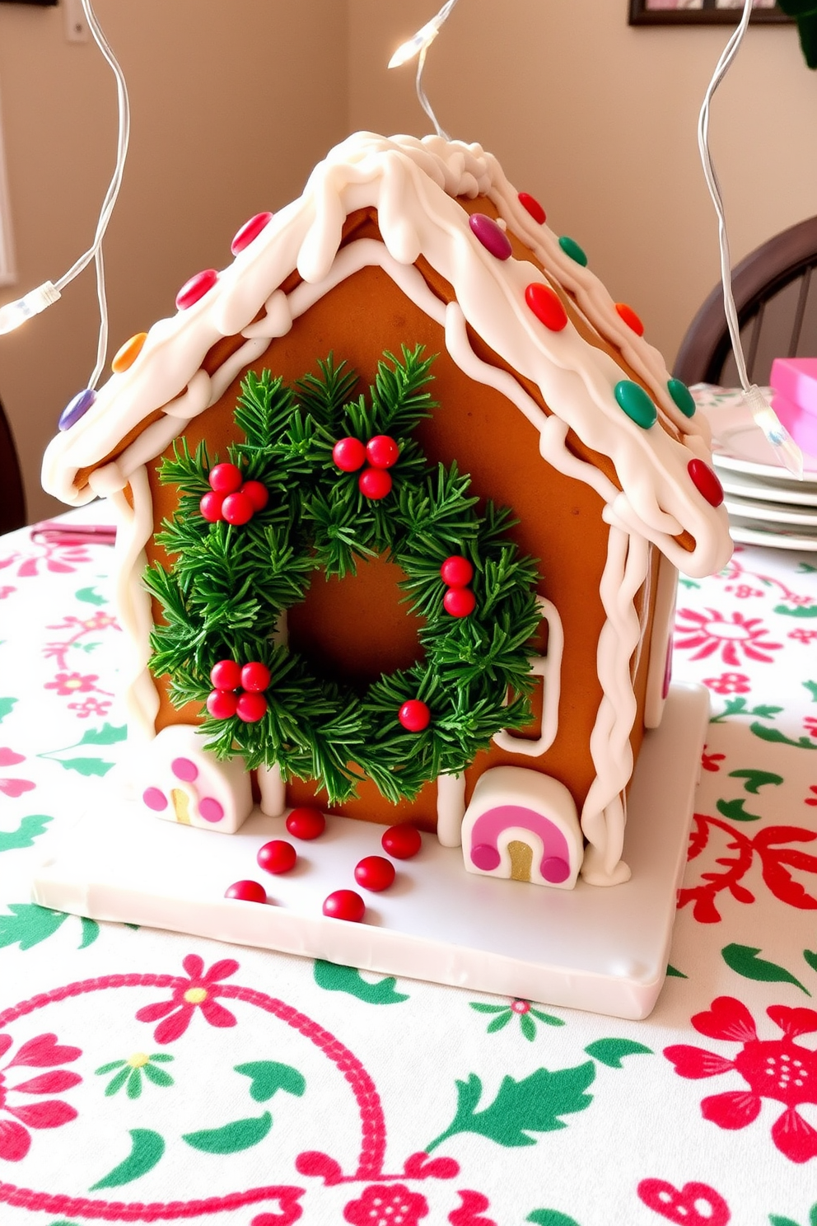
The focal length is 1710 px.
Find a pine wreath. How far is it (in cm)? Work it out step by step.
Position in the image: (333, 526)
Edges: (263, 372), (414, 794)
Size in pixels = √((414 − 263)² + (794 − 372)²) = 448 px
Actual size ≈ 14.8 cm
Distance from the camera = focal length × actual size / size in pixels = 1710 × 14.8 / 448 = 56.5 cm
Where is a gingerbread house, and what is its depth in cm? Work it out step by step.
Position in the image: (490, 421)
Edges: (324, 163), (533, 881)
Size in pixels = √((533 − 324)² + (881 − 163)²) = 748 px
Actual size ≈ 24.6 cm
Distance from the camera = focal length × actual size / size in pixels = 1710 × 24.6 / 748 = 56.2 cm
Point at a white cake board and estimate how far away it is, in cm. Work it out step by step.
Position in the image: (420, 895)
Edges: (33, 891), (675, 895)
Size in pixels = √((675 − 33)² + (895 − 891)²) = 642 px
Actual size ≈ 21.4 cm
Distance from the camera = focal length × actual size / size in pixels = 1710 × 21.4 / 642 = 57.0 cm
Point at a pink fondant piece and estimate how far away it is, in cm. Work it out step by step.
Position in the image: (525, 821)
Edges: (473, 828), (568, 849)
Size in pixels = √((568 − 473)² + (849 − 828)²) = 97 px
Actual size ≈ 3.3 cm
Distance from the camera = focal length × actual size / size in pixels = 1710 × 3.3 / 97 = 58.2 cm
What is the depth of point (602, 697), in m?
0.575
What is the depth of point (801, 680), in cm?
74.9
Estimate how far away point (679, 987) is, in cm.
54.9
